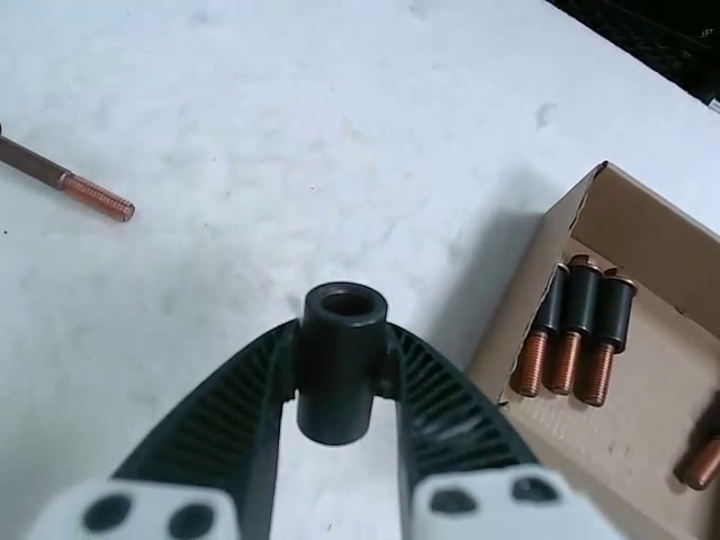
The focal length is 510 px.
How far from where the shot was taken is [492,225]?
0.275 metres

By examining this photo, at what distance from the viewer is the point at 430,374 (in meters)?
0.110

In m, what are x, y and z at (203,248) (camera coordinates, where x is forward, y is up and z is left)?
(0.222, 0.010, 0.074)

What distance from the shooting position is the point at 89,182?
8.35 inches

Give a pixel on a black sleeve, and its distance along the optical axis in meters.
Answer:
(341,366), 0.119 meters

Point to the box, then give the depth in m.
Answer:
[646,231], 0.259 m

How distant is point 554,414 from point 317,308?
157 mm

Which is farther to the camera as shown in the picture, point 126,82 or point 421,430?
point 126,82

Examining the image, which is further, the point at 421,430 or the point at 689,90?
the point at 689,90

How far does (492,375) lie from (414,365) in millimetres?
91

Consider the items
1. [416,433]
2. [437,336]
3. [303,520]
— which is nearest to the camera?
[416,433]

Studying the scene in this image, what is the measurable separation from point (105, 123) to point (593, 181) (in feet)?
0.776

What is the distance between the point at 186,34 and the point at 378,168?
12.9cm

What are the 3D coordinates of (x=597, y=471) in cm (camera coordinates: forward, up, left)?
(22.4, -8.8, -9.9)

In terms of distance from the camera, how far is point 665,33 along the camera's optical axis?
1.838 feet

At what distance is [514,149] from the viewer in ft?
1.015

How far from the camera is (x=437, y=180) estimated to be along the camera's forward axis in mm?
279

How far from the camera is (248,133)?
25.8 cm

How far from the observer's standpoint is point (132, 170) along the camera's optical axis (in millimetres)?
230
